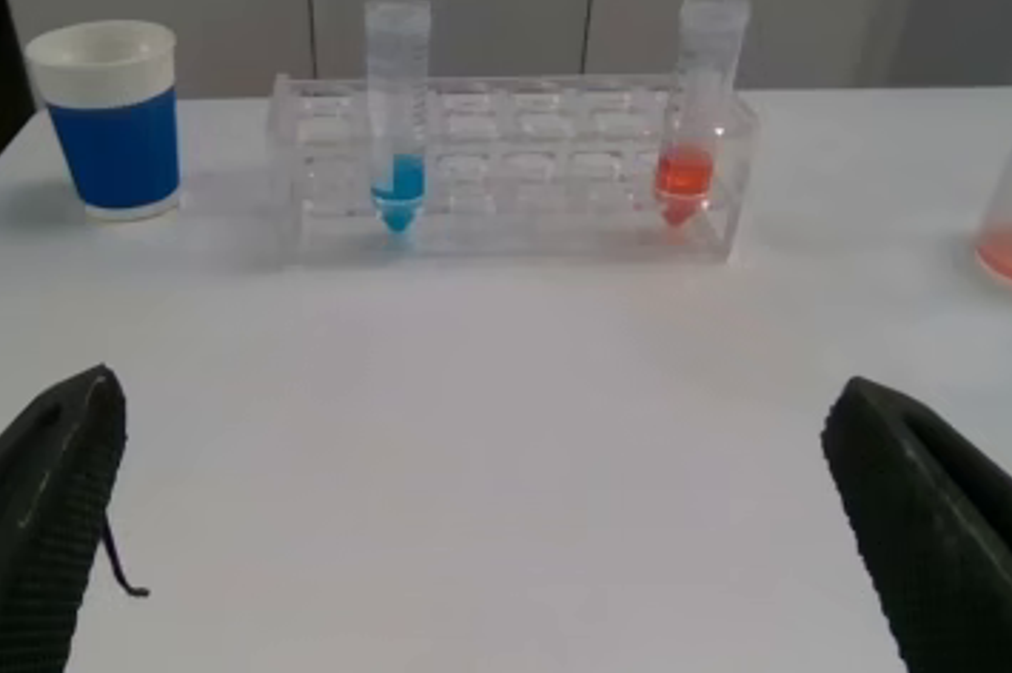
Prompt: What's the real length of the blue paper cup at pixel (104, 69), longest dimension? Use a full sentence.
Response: A ruler laid along the blue paper cup at pixel (104, 69) would read about 10.8 cm.

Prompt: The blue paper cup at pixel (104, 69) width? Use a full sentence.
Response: To fit around the blue paper cup at pixel (104, 69), the fingers should spread 6.6 cm.

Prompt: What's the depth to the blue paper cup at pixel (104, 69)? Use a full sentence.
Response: Relative to the camera, the blue paper cup at pixel (104, 69) sits at a depth of 46.4 cm.

